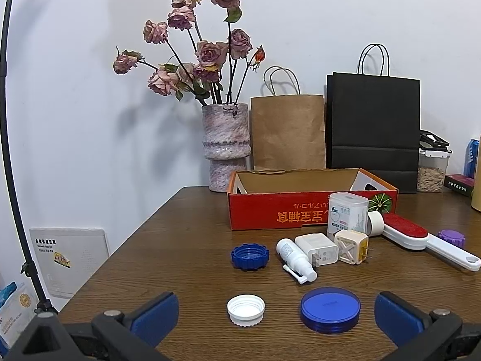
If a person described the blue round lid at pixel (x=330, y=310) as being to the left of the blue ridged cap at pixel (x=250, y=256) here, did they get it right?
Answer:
No
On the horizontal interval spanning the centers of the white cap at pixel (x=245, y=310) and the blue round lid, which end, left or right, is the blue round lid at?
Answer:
Right
